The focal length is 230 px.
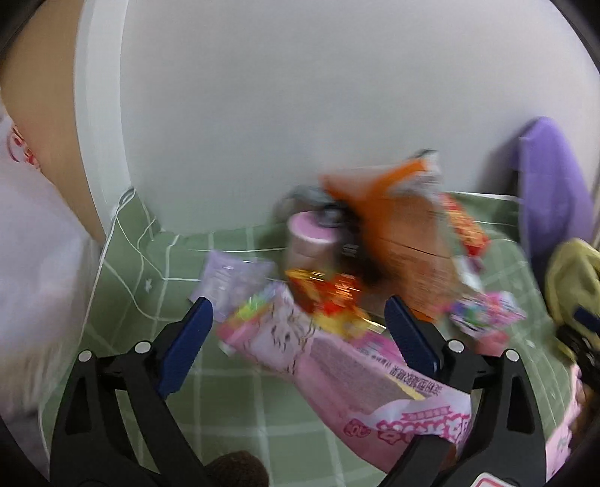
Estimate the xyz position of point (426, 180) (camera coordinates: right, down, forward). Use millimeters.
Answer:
(94, -42, 142)

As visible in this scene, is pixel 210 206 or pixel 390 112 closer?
pixel 390 112

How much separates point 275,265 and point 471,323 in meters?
0.234

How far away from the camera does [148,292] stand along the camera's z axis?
0.625 ft

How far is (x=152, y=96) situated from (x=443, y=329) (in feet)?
1.255

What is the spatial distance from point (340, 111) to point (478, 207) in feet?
0.837

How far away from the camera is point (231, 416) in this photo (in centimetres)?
12.6

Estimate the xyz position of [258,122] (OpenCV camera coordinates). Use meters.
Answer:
(-0.035, -0.114, 0.203)

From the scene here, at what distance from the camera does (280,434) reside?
12.0 cm

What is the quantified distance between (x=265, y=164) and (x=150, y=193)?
13.7 cm

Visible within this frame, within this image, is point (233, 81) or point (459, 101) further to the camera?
point (459, 101)

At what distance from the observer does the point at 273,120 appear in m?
0.203

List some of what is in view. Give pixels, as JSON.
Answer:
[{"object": "long pink wrapper", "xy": [337, 371]}, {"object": "white plastic bag", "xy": [34, 262]}]

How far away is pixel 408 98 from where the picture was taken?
198mm

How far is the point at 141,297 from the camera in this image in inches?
6.94

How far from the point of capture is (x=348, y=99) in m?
0.198

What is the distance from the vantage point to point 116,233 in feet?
0.491

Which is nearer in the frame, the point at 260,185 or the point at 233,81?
the point at 233,81
